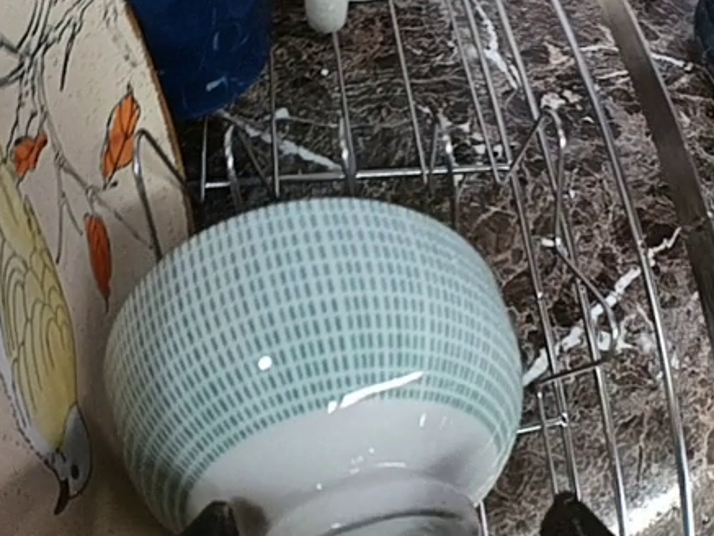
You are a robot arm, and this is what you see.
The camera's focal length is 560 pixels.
**Estimate, in the real 3D scene, the distance from the point at [616, 182] to the point at [419, 125]. Roughly is fine.**
11 cm

**How much distance separates the camera from the point at [90, 250]? Roughly is fine.**
15 cm

**How far is the point at [513, 242] from me, looking through this camera? Roughly is fine.**
25 cm

**Please estimate how far the point at [476, 120] lies from the point at [513, 242]. Roughly is fine.**
7 cm

**Along the viewing direction, how far away is the point at [419, 125]? Roughly is fine.**
26 cm

**Where along the depth axis is the point at [304, 223], counting from the camera? Roughly is fine.**
11 cm

**Length of the straight line joining the point at [458, 75] and the point at [304, 223]? Roughly is fine.**
20 cm

**Distance of the point at [476, 120] from the lens? Roughly is fine.**
27 cm

